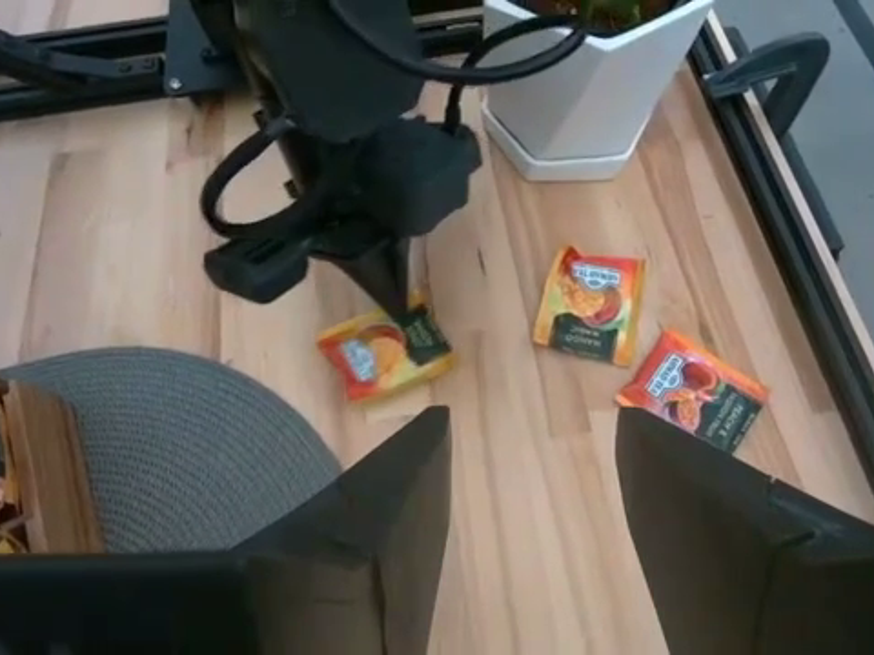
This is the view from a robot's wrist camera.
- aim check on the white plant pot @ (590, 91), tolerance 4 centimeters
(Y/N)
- N
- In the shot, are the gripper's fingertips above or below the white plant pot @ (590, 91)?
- In the shot, the gripper's fingertips are below the white plant pot @ (590, 91).
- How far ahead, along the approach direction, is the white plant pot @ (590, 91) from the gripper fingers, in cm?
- Still 28.4 centimeters.
